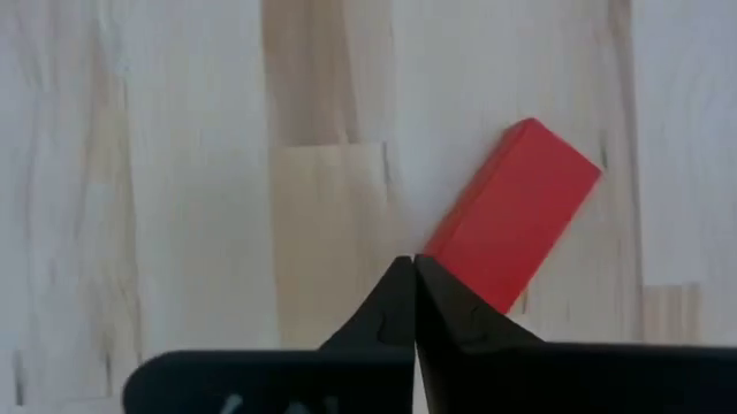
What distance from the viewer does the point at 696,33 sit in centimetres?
13.3

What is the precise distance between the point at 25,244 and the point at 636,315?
0.680ft

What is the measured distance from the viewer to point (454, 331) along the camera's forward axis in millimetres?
63

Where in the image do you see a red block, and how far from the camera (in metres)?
(515, 215), 0.114 metres

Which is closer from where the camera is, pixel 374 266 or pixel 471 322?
pixel 471 322

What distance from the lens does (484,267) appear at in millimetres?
113

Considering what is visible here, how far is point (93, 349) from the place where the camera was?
0.118 m

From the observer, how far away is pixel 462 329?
64 mm

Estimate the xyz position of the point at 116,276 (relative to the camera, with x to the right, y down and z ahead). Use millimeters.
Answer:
(-82, 22, 118)

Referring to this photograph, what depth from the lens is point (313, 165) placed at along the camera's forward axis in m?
0.122

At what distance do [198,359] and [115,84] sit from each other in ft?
0.386

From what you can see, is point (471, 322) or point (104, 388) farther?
point (104, 388)

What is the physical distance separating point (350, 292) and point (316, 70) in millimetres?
75

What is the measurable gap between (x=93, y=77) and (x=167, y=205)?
46 mm

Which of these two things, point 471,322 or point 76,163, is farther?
point 76,163

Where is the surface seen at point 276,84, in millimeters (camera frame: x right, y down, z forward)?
(-31, -41, 121)

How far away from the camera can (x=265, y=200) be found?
4.78 inches

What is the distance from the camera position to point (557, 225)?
0.376 ft
